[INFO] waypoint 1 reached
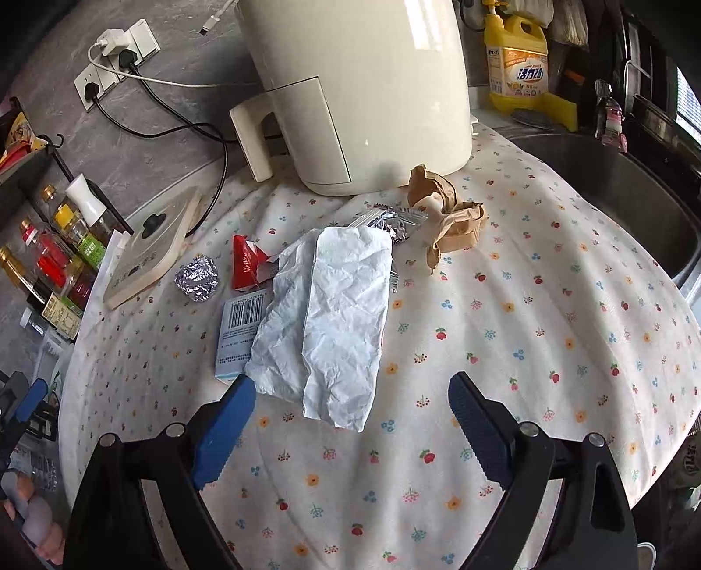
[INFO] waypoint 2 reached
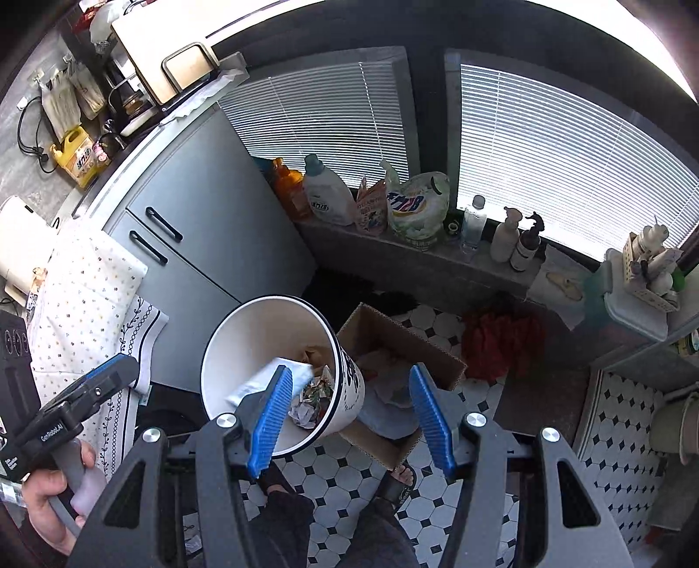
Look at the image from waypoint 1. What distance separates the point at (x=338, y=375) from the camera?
~136 mm
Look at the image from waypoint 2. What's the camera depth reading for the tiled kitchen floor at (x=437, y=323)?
~1024 mm
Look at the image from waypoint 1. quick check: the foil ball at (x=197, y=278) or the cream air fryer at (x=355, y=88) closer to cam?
the cream air fryer
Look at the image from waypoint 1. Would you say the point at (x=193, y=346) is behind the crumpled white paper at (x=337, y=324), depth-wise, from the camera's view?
yep
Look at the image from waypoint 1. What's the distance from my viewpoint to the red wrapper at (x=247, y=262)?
~207 mm
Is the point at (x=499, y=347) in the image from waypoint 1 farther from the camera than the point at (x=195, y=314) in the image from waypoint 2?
nope
